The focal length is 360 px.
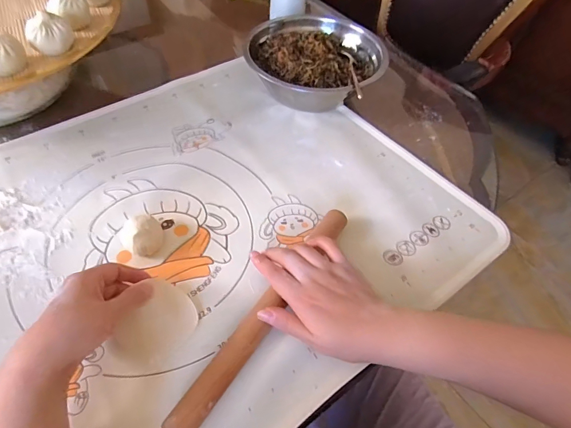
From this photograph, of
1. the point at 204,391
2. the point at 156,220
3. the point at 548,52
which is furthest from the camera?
the point at 548,52

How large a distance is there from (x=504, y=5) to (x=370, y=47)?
59.1 centimetres

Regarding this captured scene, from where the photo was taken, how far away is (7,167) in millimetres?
444

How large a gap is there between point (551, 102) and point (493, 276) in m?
0.86

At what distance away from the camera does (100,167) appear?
457mm

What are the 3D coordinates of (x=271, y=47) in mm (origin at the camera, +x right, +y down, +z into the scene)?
(-22, -244, 536)

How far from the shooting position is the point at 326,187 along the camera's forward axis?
18.27 inches

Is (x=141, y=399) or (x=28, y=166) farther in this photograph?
(x=28, y=166)

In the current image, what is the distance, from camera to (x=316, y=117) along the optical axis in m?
0.54

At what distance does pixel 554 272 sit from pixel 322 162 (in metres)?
1.28

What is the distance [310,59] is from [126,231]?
1.125 ft

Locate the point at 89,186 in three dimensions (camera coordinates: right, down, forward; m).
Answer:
(-0.247, -0.035, 0.436)

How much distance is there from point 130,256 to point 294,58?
35.0 cm

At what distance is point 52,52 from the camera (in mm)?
383

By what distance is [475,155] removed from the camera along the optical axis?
0.53m

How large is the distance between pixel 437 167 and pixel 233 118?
29.5 cm

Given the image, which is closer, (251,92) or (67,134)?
(67,134)

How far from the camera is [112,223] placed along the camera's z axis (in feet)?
1.33

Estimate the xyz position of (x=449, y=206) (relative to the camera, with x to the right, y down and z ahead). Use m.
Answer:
(0.201, -0.008, 0.463)

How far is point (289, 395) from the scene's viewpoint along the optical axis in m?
0.31

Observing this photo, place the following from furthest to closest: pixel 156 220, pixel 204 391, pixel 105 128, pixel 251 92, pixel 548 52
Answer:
pixel 548 52
pixel 251 92
pixel 105 128
pixel 156 220
pixel 204 391

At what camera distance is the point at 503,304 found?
1.25 m
